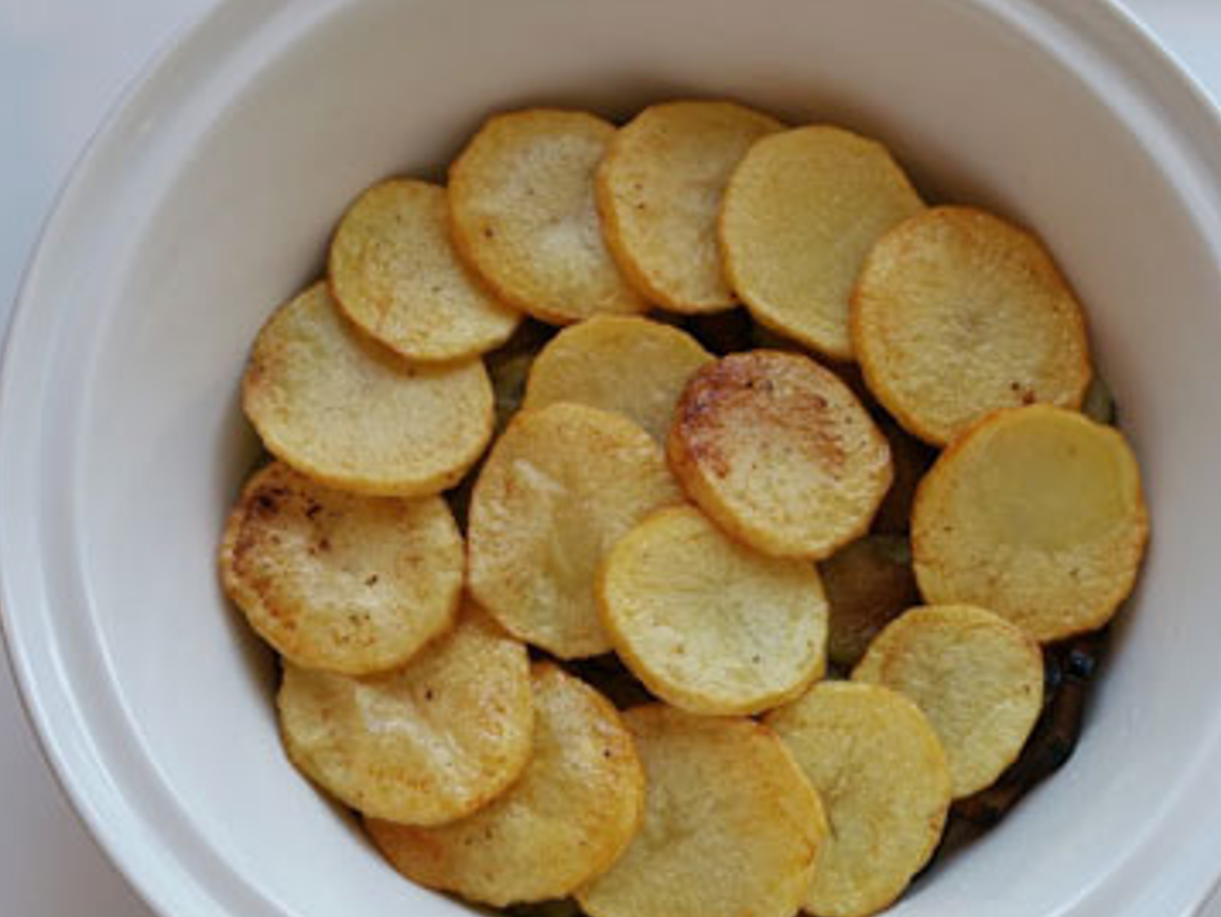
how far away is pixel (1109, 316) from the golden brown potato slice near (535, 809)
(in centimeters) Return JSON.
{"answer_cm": 15.0}
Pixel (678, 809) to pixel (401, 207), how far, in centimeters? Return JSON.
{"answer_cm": 13.3}
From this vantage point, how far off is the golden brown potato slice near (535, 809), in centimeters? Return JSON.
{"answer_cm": 46.4}
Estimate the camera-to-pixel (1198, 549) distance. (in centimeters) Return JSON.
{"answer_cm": 46.7}
